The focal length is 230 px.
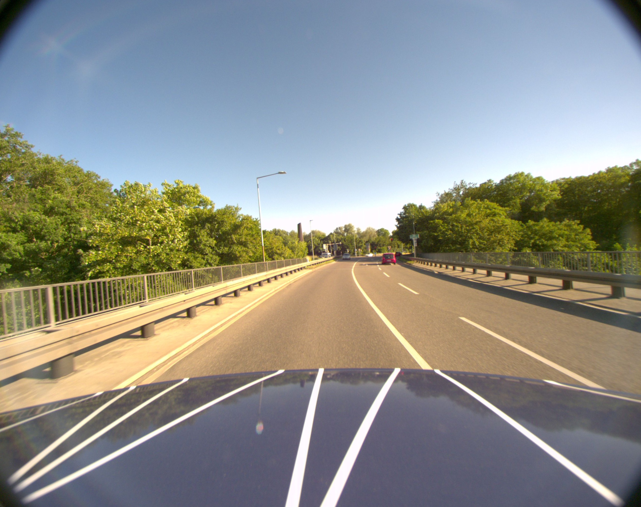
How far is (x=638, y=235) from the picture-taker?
36429mm

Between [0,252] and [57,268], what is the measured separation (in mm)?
11950

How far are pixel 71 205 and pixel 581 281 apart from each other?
3725 centimetres

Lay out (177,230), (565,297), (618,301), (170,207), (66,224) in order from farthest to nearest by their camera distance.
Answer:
(66,224), (170,207), (177,230), (565,297), (618,301)

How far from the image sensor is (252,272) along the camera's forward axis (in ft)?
63.4

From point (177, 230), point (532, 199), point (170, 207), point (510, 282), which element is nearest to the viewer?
point (510, 282)

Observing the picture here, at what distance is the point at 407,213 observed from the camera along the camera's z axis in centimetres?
4787

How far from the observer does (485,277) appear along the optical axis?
37.3 feet

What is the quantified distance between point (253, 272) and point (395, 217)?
161 feet

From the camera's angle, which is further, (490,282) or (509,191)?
(509,191)

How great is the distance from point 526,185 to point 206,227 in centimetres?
5928

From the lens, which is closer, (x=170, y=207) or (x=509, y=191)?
(x=170, y=207)

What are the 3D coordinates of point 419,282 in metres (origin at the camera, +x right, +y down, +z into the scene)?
(4.94, 1.32, 11.38)

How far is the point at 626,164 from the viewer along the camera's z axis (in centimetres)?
4779

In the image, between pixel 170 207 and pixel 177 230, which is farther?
pixel 170 207

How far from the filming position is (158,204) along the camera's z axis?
19.2 meters

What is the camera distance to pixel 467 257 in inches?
762

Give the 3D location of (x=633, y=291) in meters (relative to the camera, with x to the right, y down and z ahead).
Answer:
(7.38, 0.83, 5.33)

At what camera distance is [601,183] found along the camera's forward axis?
4390cm

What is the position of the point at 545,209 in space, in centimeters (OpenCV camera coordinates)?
(4511, -931, 4536)

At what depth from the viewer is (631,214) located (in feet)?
123

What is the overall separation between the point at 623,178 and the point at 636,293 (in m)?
61.0

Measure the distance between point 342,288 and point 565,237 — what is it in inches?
1753
